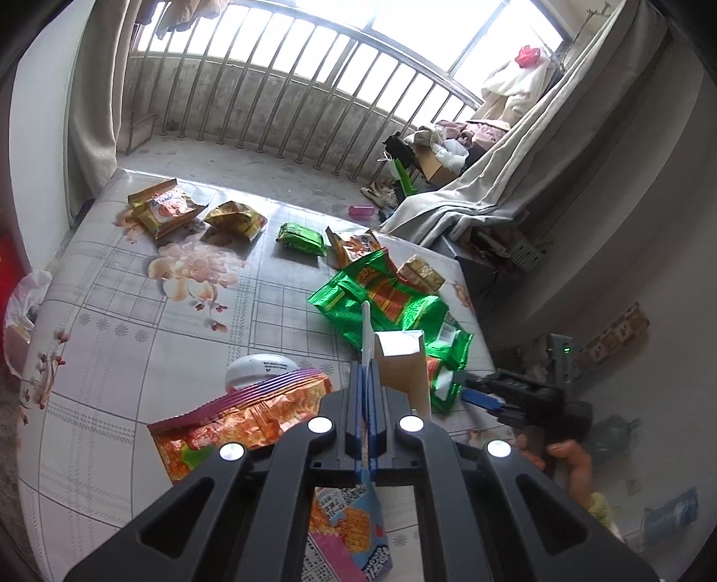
the orange-and-pink snack bag at <251, 415> distance from lens (centimeters): 15.8
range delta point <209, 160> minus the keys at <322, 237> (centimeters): not in this picture
line length the flowered table at <132, 315> to point <455, 426> (centimeters): 39.9
the small green packet at <302, 238> depth from viewpoint (centimeters): 39.2
